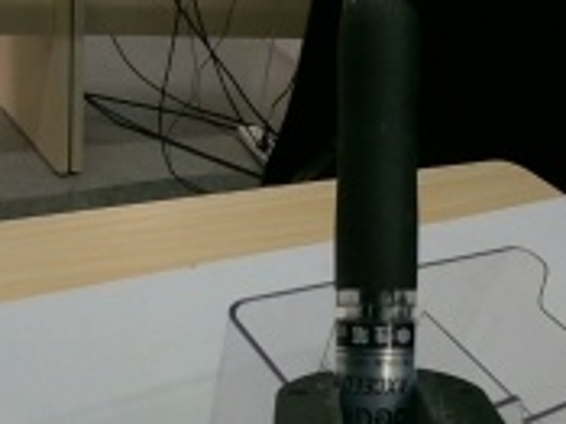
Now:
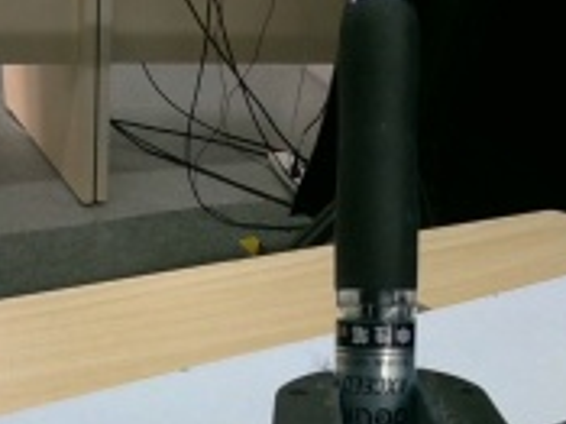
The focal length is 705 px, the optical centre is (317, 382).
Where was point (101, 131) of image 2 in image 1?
[76, 102]
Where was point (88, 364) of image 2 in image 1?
[106, 267]
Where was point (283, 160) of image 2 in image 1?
[253, 133]
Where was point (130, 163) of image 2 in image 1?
[104, 135]
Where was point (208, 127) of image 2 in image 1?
[179, 102]
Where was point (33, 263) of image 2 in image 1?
hidden
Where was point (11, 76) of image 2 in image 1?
out of view
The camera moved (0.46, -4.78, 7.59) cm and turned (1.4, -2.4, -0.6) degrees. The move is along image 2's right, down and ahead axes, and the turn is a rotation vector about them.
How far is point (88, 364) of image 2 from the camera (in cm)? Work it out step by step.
In image 1: (106, 267)
Lens distortion: small
Corrected for the turn = (106, 267) rotated by (-1.4, 2.4, 0.6) degrees = (140, 284)
Parallax in y = 284 - 364 = -80 px
Pixels from centre = 284 - 382 = -98 px
Depth = (focal length * move down - pixels from centre * move ahead) / parallax = (705 * (-4.78) - (-98) * 7.59) / (-80) = (-3369.9 - (-743.82)) / (-80) = -2626.08 / (-80) = 32.8 cm
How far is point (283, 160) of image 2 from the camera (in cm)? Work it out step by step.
In image 1: (253, 133)
Lens distortion: small
Corrected for the turn = (253, 133) rotated by (-1.4, 2.4, 0.6) degrees = (286, 152)
Parallax in y = 152 - 160 = -8 px, too small to triangulate
Depth ≈ 206.3 cm
